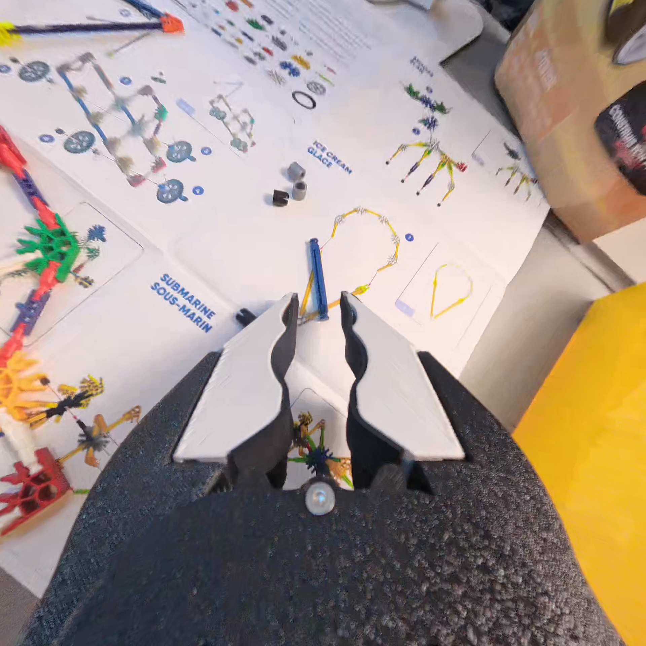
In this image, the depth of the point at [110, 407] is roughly fourteen centimetres.
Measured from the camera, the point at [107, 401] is fourteen centimetres away.
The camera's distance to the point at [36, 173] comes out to fifteen centimetres.
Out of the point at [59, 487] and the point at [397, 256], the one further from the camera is the point at [397, 256].
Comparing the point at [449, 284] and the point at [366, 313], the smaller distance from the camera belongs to the point at [366, 313].
